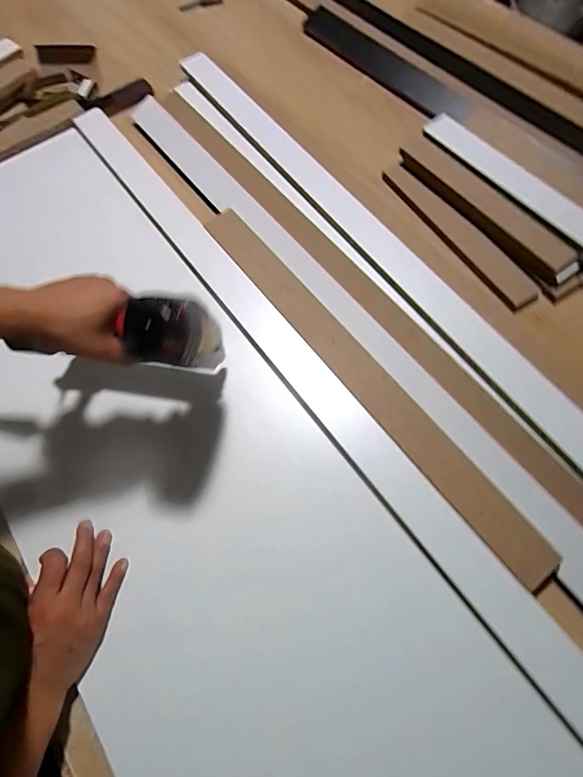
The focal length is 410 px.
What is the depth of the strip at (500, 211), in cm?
58.9
